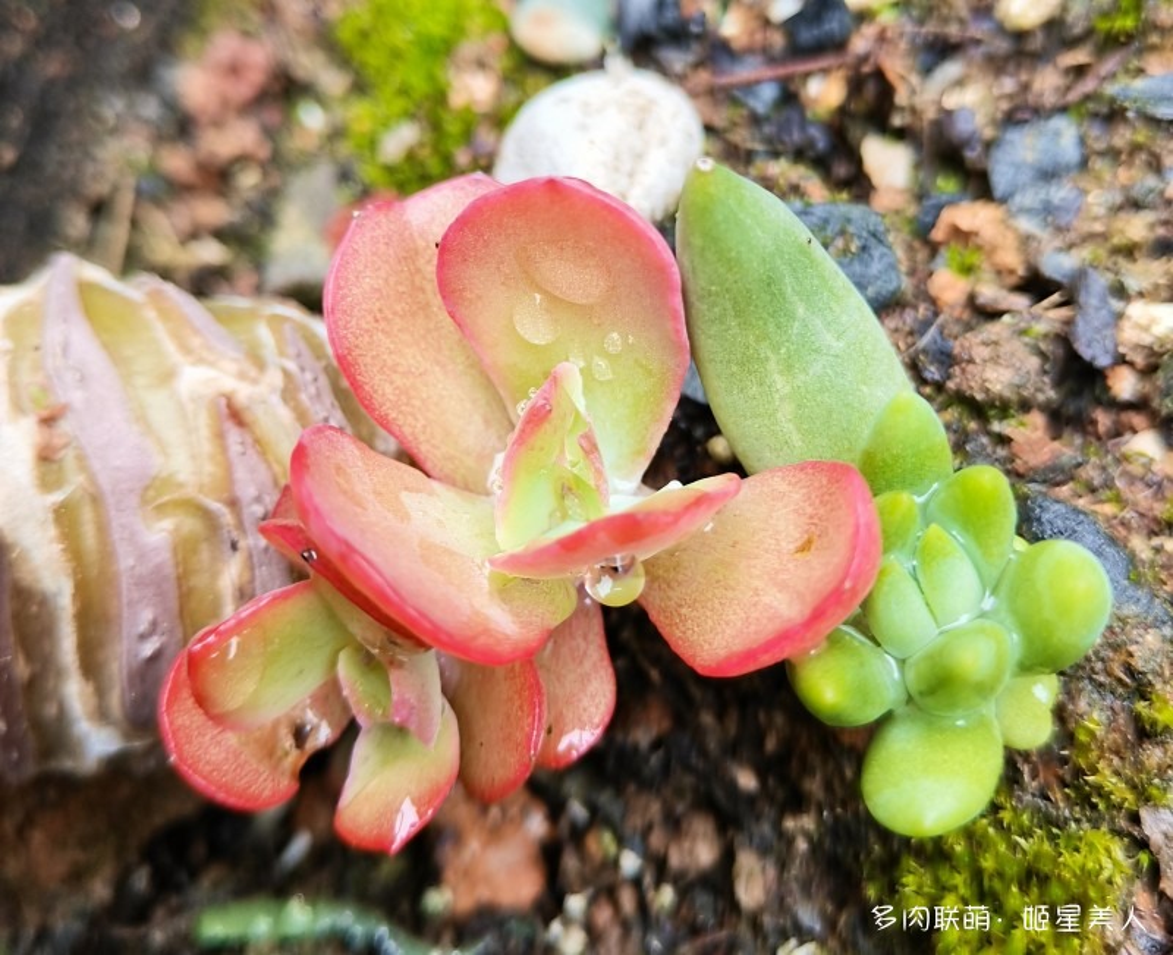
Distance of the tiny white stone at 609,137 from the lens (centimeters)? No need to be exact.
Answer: 12
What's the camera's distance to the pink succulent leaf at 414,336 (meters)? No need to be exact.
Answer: 0.10
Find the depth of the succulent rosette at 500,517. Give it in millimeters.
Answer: 94
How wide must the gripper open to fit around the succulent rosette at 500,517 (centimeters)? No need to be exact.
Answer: 4
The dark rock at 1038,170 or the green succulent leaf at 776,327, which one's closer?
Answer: green succulent leaf
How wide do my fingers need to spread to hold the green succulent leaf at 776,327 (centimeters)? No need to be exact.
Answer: 1
